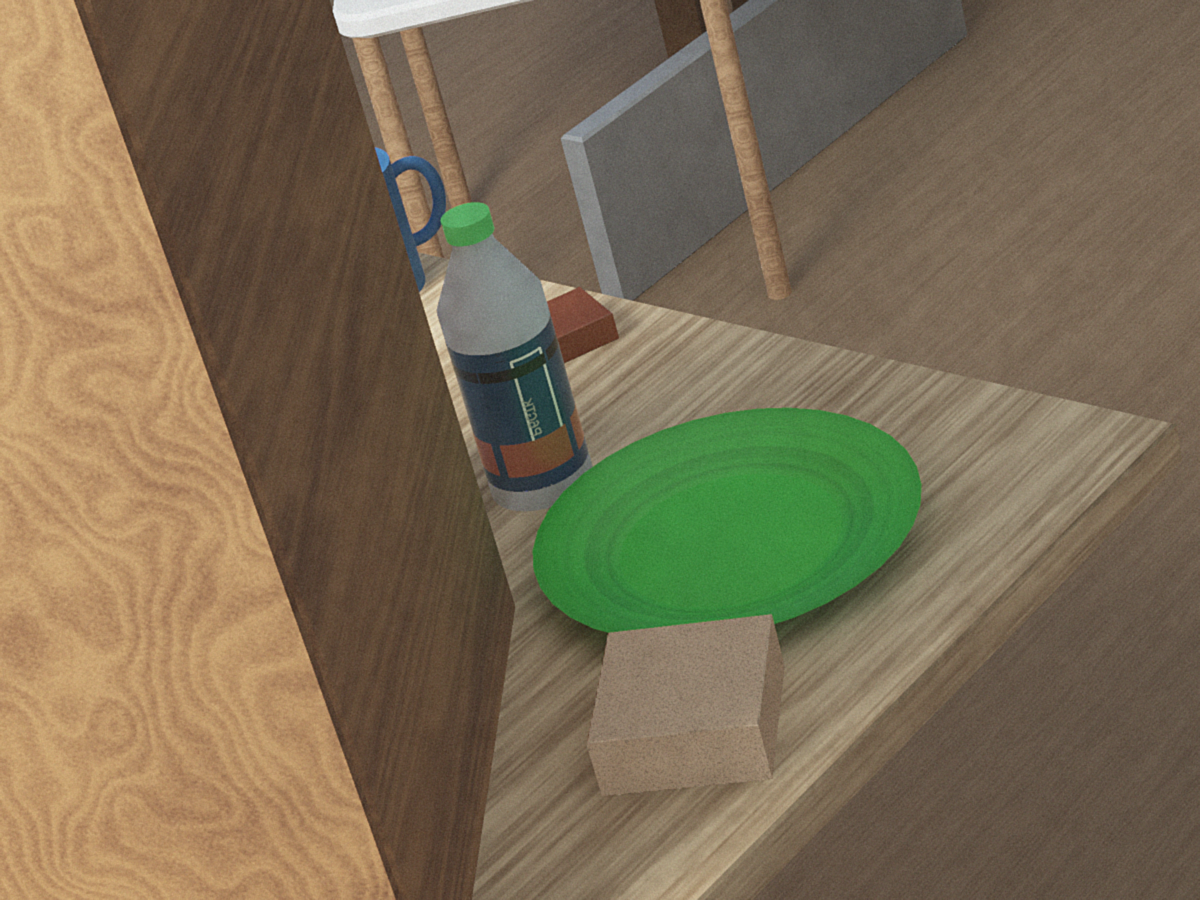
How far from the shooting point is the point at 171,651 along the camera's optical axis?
4.172ft

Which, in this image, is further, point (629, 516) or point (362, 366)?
point (629, 516)

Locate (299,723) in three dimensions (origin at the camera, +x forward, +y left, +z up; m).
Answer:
(1.290, 0.137, -0.125)

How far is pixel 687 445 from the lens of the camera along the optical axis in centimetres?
176.9

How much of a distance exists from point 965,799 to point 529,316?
928 millimetres

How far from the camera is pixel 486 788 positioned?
1.545 meters

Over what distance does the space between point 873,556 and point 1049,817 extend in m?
0.879

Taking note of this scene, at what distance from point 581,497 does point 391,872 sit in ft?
1.449

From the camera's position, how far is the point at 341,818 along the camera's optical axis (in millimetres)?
1319

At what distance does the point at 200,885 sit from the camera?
4.422ft

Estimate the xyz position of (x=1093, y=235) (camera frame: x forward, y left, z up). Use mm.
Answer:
(3239, -565, 245)

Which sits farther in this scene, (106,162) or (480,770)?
(480,770)

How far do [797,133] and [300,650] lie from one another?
2.337m

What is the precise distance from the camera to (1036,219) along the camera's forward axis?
3300 millimetres

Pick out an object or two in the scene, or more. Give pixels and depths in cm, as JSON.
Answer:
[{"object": "box", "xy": [687, 706], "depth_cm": 150.6}, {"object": "plate", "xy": [727, 520], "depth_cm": 170.7}]

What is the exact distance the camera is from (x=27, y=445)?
47.85 inches

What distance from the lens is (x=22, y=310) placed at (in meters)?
1.178

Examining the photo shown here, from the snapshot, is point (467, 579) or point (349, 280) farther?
point (467, 579)
